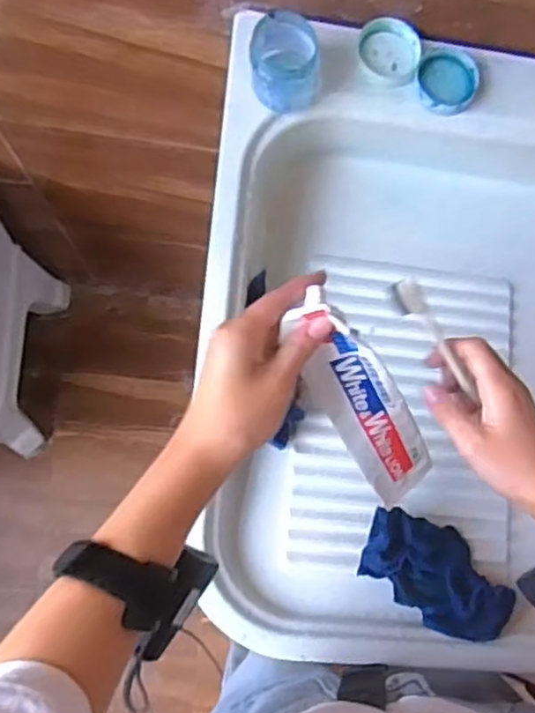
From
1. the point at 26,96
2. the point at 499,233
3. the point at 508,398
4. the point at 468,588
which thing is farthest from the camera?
the point at 26,96

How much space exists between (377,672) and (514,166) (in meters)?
0.516

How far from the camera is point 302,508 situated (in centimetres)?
60.7

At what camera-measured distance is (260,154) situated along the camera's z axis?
66.2cm

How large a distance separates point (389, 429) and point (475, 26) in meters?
0.391

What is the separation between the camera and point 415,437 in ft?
1.687

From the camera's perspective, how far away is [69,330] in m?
1.466

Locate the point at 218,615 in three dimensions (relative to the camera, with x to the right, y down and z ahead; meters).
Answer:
(-0.039, 0.208, 0.549)

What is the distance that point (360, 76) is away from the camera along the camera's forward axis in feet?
2.207

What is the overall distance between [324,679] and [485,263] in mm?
438

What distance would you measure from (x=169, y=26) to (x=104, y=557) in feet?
1.845

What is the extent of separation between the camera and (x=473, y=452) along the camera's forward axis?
0.427 meters

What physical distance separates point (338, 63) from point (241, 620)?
495 mm

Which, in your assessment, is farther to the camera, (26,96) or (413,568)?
(26,96)

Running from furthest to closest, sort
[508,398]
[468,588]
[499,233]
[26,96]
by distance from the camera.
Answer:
[26,96]
[499,233]
[468,588]
[508,398]

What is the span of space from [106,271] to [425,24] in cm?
91.0

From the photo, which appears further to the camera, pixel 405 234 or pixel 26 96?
pixel 26 96

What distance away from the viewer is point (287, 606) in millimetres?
572

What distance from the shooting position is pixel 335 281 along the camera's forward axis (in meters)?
0.707

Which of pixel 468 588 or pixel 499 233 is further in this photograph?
pixel 499 233

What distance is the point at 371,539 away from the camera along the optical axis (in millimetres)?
582

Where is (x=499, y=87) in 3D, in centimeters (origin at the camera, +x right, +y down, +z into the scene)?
(21.9, -24.7, 67.3)

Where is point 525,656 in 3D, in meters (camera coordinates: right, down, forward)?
(0.220, 0.256, 0.546)
